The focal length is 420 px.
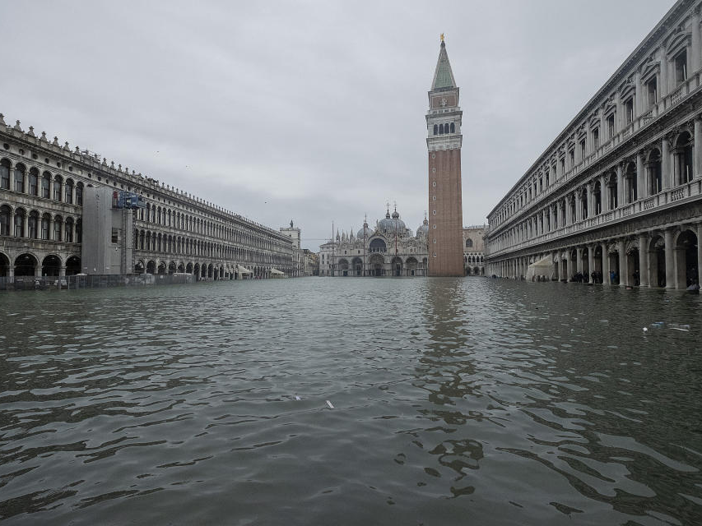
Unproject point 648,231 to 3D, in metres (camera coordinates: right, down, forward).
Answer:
(17.32, -1.83, 23.86)

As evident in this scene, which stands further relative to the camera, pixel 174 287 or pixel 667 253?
pixel 174 287

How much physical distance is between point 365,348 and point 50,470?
5.55 meters

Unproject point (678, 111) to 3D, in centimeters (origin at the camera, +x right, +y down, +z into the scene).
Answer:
(1673, -774, 2095)

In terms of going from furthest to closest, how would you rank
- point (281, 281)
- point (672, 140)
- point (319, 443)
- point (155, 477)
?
point (281, 281) → point (672, 140) → point (319, 443) → point (155, 477)

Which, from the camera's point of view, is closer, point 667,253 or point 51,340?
point 51,340

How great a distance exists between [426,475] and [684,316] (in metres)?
12.0

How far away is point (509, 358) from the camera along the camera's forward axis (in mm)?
7153

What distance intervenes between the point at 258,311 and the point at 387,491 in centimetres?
1379

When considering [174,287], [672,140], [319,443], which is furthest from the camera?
[174,287]

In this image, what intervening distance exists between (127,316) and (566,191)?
122ft

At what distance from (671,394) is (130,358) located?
27.2 ft

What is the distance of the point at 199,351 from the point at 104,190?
4378 centimetres

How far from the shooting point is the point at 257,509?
2832mm

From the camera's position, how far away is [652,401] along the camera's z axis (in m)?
4.79

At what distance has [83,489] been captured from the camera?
314cm

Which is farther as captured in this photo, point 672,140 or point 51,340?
point 672,140

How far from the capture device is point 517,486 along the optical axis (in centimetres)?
309

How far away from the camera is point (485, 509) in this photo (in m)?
2.77

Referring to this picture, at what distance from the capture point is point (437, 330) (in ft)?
34.0

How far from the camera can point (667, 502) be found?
2791 mm

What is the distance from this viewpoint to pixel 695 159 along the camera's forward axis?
19779mm

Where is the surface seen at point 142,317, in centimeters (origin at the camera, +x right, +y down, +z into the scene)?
(-685, 181, 1379)
